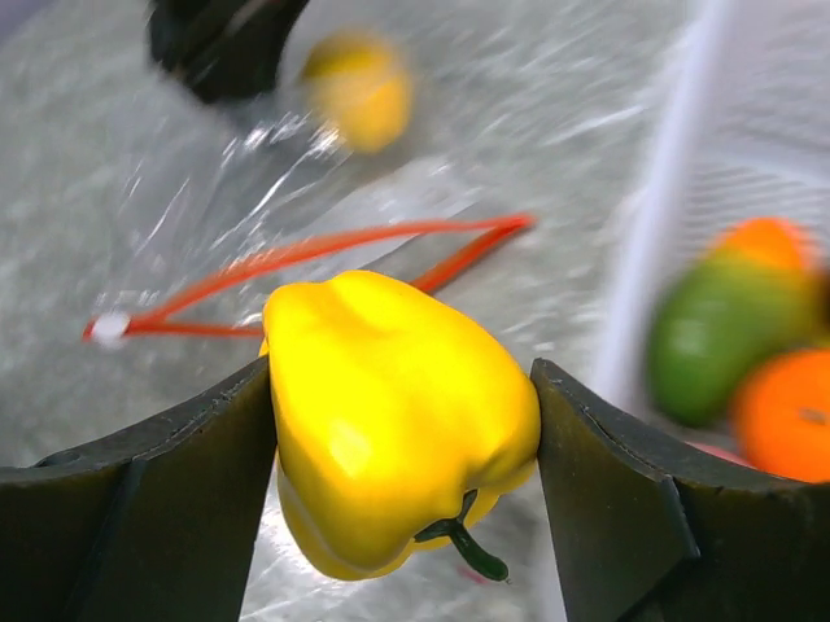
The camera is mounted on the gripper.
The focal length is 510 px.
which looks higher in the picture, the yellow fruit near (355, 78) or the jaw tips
the yellow fruit near (355, 78)
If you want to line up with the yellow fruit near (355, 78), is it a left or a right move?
left
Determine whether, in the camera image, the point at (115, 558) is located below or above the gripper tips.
below
